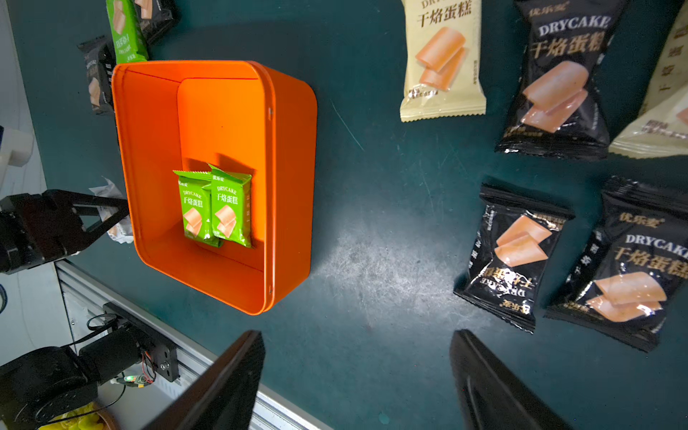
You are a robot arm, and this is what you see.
**To reach the orange storage box at (x=228, y=114), which vertical direction in the picture must the white packet at (x=123, y=233) travel?**
up

**Considering the location of the black cookie packet at (x=521, y=224), what displacement along the camera's left/right, up/down and forward/back would the white packet at (x=123, y=233) need to reach it? In cm, please. No need to be exact. Count left and up and forward as positive.**
(-41, +2, -17)

**To reach the orange storage box at (x=228, y=114), does the black cookie packet at (x=521, y=224) need to go left or right, judging by the image?**
left

**The black cookie packet at (x=521, y=224) stays put; to reach it, must the orange storage box at (x=228, y=114) move farther from the camera or closer to it?**
closer

